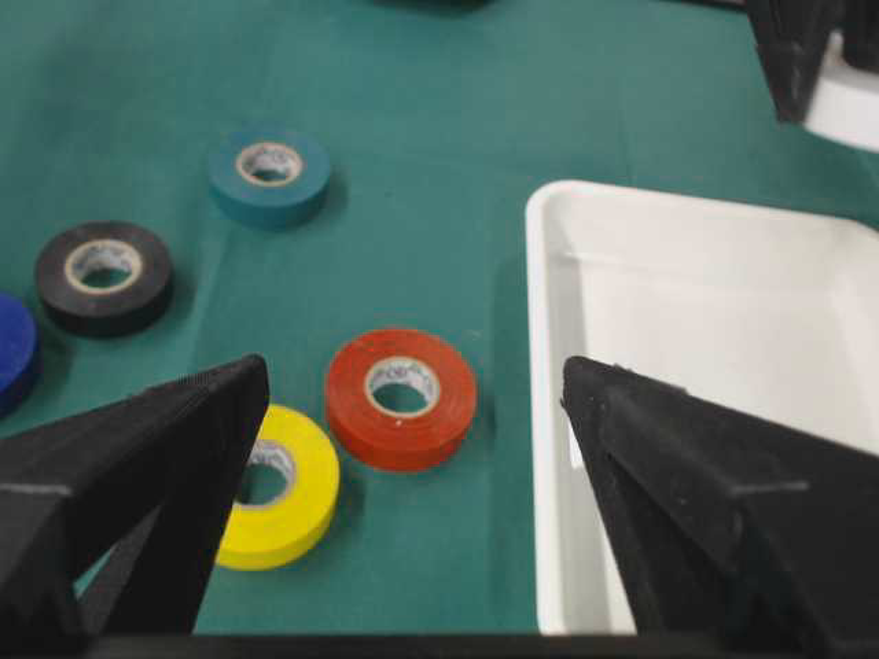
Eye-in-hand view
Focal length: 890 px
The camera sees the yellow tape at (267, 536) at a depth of 14 inches.
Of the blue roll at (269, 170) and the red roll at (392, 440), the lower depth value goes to the red roll.
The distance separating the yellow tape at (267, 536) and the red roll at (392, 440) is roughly 3 inches.
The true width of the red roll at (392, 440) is 3 inches.
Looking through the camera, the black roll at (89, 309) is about 17 inches away.
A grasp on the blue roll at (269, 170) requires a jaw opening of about 3 inches.
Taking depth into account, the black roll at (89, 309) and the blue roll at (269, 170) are 6 inches apart.
